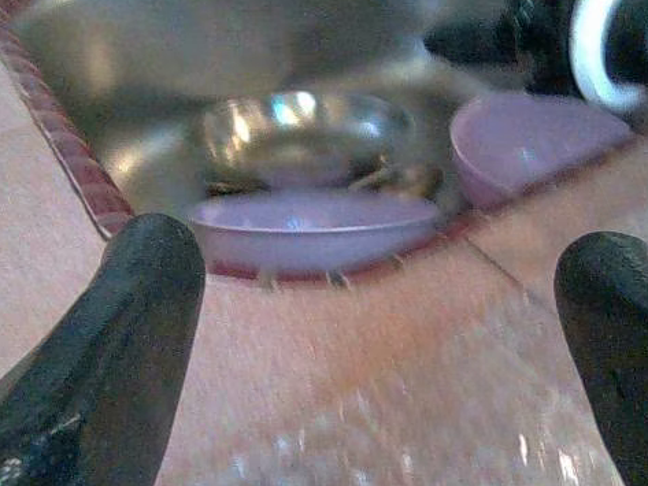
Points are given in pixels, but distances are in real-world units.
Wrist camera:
From the point at x=534, y=214 to the point at x=0, y=180 it is 0.199 m.
From the point at x=4, y=416 to the point at x=89, y=345 it is 0.012 m.
From the point at x=633, y=366 to the point at x=89, y=37 it is 0.381 m.
